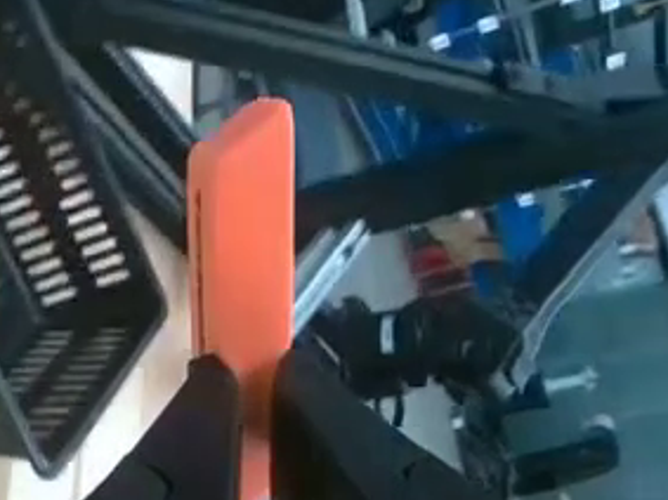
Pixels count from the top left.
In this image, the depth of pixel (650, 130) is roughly 39.8 cm.
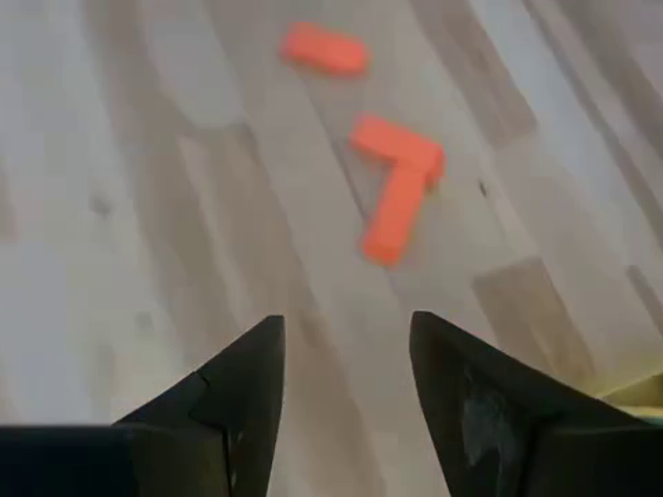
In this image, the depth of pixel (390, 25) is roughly 32.2 cm.
